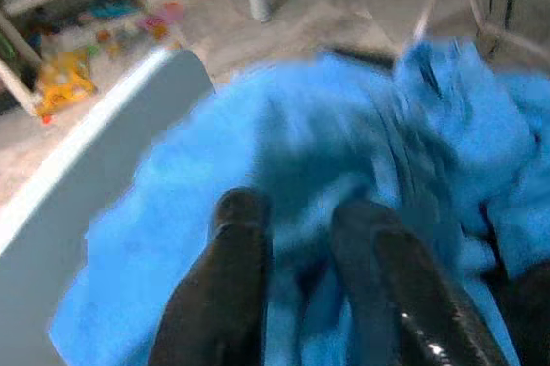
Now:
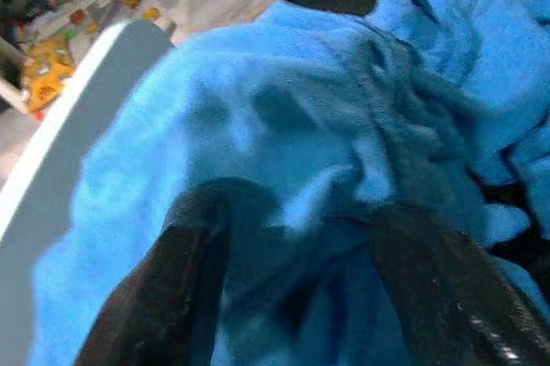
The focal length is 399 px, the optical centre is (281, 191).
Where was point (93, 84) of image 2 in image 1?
[140, 94]
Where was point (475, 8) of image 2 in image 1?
[470, 88]
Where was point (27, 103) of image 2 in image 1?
[38, 107]
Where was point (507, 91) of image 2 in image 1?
[489, 153]
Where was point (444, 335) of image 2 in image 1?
on the gripper
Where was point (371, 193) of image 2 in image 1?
[386, 195]
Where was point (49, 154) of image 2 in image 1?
[94, 145]
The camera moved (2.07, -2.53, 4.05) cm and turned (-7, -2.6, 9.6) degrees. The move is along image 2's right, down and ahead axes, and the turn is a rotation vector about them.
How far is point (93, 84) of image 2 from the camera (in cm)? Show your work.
In image 1: (140, 94)
Lens distortion: small
With the camera's turn undone = (140, 94) rotated by (7, 2.6, -9.6) degrees = (137, 67)
Disparity in x = 137 - 93 = 44 px
Pixels from centre = 137 - 281 = -144 px
Depth = (focal length * move right - pixels from centre * move ahead) / disparity = (399 * 2.07 - (-144) * 4.05) / 44 = (825.93 - (-583.2)) / 44 = 1409.13 / 44 = 32.0 cm
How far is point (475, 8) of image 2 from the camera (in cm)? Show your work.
In image 1: (470, 88)
Lens distortion: small
With the camera's turn undone = (470, 88) rotated by (7, 2.6, -9.6) degrees = (476, -3)
Disparity in y = -3 - 8 = -11 px
Pixels from centre = -3 - 191 = -194 px
Depth = (focal length * move down - pixels from centre * move ahead) / disparity = (399 * (-2.53) - (-194) * 4.05) / (-11) = (-1009.47 - (-785.7)) / (-11) = -223.77 / (-11) = 20.3 cm
